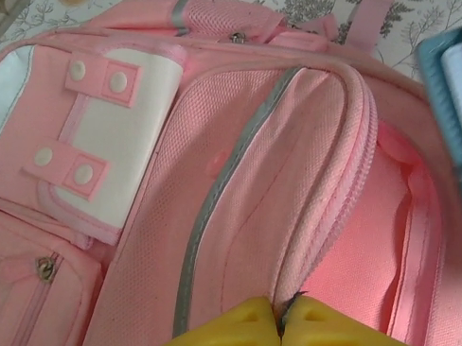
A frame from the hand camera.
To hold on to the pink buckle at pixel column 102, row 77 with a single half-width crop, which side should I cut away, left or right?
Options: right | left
right
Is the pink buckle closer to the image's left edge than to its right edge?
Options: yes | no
yes
